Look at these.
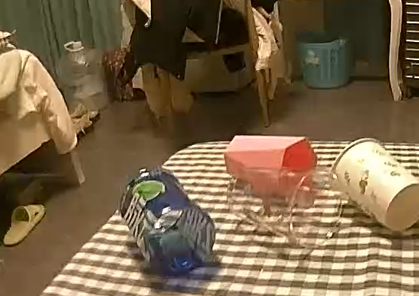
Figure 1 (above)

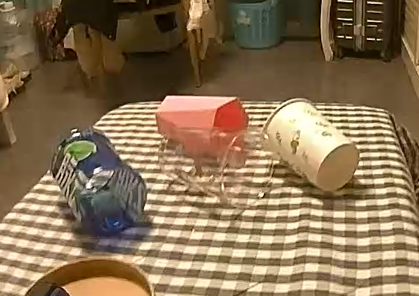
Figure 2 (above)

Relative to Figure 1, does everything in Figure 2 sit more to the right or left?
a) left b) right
a
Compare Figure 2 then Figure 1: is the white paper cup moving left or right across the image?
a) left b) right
b
